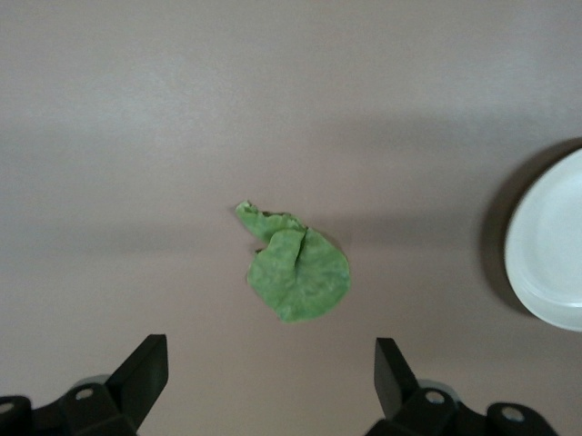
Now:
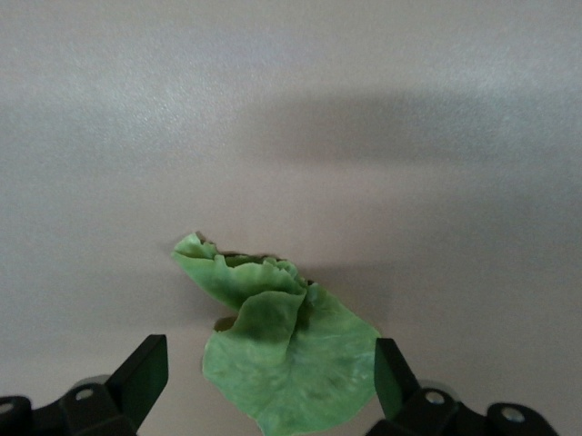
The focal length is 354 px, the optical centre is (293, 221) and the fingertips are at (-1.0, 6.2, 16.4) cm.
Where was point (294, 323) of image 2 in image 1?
[298, 249]
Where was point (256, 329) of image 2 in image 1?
[278, 251]
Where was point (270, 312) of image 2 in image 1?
[286, 241]
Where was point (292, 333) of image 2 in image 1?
[297, 255]
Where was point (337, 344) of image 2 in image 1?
[322, 263]
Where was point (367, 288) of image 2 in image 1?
[338, 232]
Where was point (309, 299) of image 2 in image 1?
[306, 236]
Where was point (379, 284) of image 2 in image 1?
[345, 229]
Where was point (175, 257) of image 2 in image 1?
[236, 213]
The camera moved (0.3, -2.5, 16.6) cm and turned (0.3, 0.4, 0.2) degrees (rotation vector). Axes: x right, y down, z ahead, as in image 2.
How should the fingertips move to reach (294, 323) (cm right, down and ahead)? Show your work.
Match in image 1: (298, 249)
Lens distortion: small
Without the rotation = (298, 249) rotated by (-0.3, -0.4, -0.2) degrees = (296, 251)
Shift in y = 251 - 323 = -72 px
Pixels from centre = 251 - 221 = 30 px
Depth = (focal length · move down - pixels from centre · move ahead) / shift = (354 · (-2.5) - 30 · 16.6) / (-72) = (-885 - 498) / (-72) = -1383 / (-72) = 19.2 cm
Right of the camera = (x - centre x) · depth / focal length = (294 - 293) · 19.2 / 354 = 0.1 cm
Down from the camera = (y - centre y) · depth / focal length = (323 - 221) · 19.2 / 354 = 5.5 cm
Offset = (right, down, depth) - fingertips = (0.1, 5.5, 19.2) - (-1.0, 6.2, 16.4) = (1.1, -0.7, 2.8) cm
Between the fingers? no
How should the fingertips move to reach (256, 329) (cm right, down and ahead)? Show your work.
Match in image 1: (278, 251)
Lens distortion: small
Without the rotation = (278, 251) rotated by (-0.3, -0.4, -0.2) degrees = (276, 253)
Shift in y = 253 - 329 = -76 px
Pixels from centre = 253 - 221 = 32 px
Depth = (focal length · move down - pixels from centre · move ahead) / shift = (354 · (-2.5) - 32 · 16.6) / (-76) = (-885 - 531.2) / (-76) = -1416.2 / (-76) = 18.6 cm
Right of the camera = (x - centre x) · depth / focal length = (256 - 293) · 18.6 / 354 = -1.9 cm
Down from the camera = (y - centre y) · depth / focal length = (329 - 221) · 18.6 / 354 = 5.7 cm
Offset = (right, down, depth) - fingertips = (-1.9, 5.7, 18.6) - (-1.0, 6.2, 16.4) = (-0.9, -0.5, 2.2) cm
Between the fingers? no
